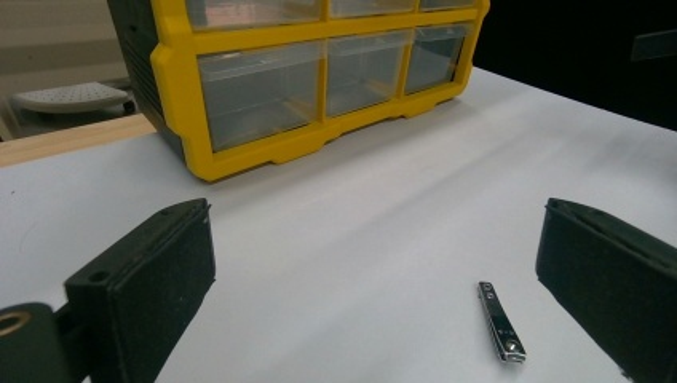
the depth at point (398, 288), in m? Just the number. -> 0.232
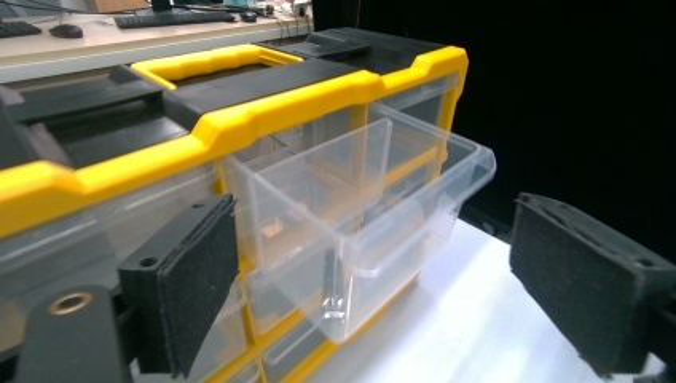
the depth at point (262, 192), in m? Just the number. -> 0.170
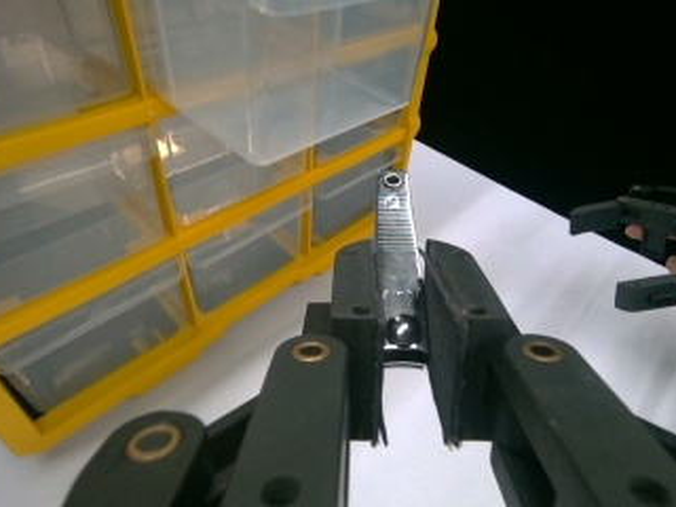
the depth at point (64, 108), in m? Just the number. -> 0.219
